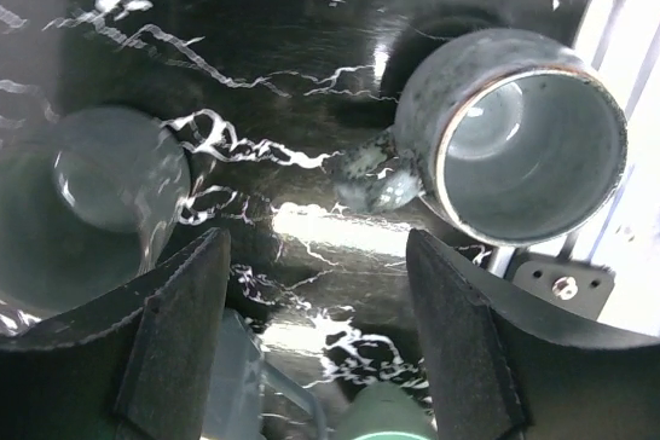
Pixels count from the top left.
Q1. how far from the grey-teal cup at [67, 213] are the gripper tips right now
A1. about 8.0 inches

